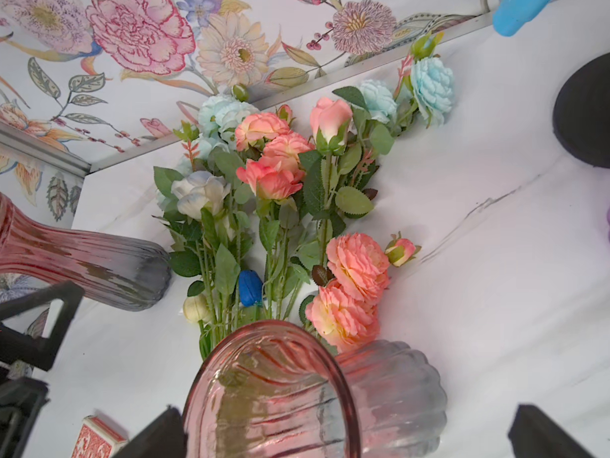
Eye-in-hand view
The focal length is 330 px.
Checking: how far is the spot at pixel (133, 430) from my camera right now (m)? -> 0.500m
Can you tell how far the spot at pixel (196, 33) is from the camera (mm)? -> 497mm
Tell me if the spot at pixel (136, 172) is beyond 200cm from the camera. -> no
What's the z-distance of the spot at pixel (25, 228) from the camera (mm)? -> 421mm
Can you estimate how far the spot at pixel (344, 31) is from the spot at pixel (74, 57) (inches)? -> 16.5in
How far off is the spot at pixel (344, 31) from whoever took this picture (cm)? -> 46.5cm
